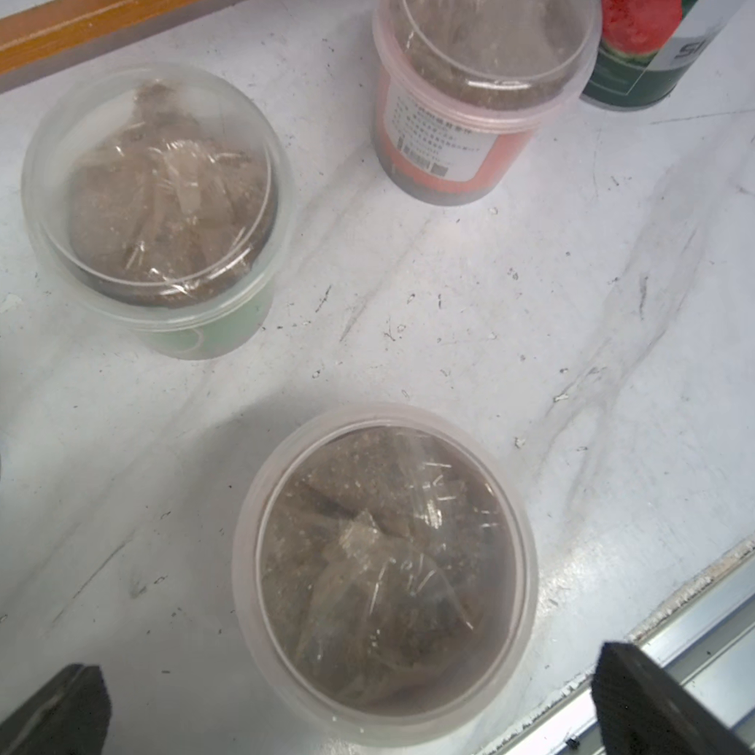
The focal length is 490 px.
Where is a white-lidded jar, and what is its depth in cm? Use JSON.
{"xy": [158, 191], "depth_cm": 13.7}
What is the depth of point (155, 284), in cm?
12.9
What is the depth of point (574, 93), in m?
0.160
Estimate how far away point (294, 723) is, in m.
0.168
